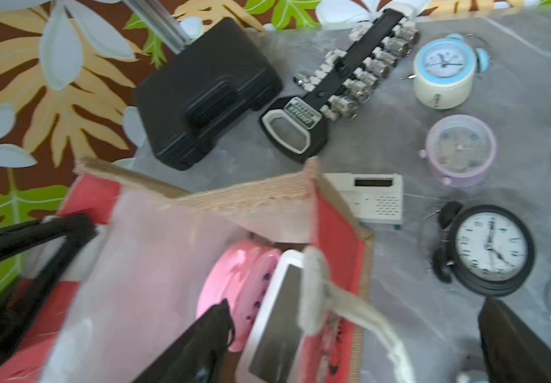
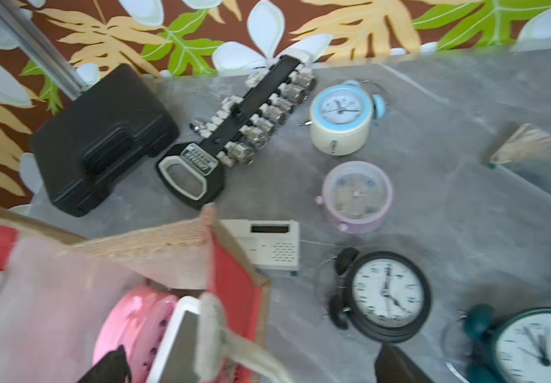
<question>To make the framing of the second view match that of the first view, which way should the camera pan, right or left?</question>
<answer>left</answer>
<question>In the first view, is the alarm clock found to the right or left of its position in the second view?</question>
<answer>right</answer>
